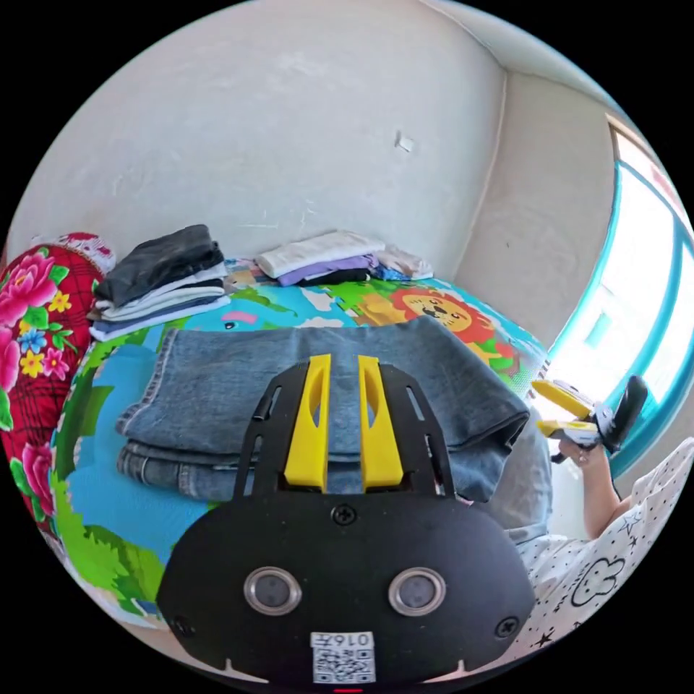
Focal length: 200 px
The surface at (x=437, y=226) and the surface at (x=267, y=320) sit about 154.5 cm from each other.
The depth of the surface at (x=515, y=264) is 135.4 cm.
The image puts the surface at (x=500, y=505) at a depth of 37.8 cm.
The depth of the surface at (x=437, y=226) is 133.8 cm.
For the surface at (x=267, y=320) versus the surface at (x=430, y=307), closer to the camera is the surface at (x=267, y=320).
The segment joining the surface at (x=246, y=240) and the surface at (x=430, y=307) has a length of 86.6 cm.
Measured in 3D, the distance from the surface at (x=500, y=505) to the surface at (x=452, y=317) is 64.8 cm.
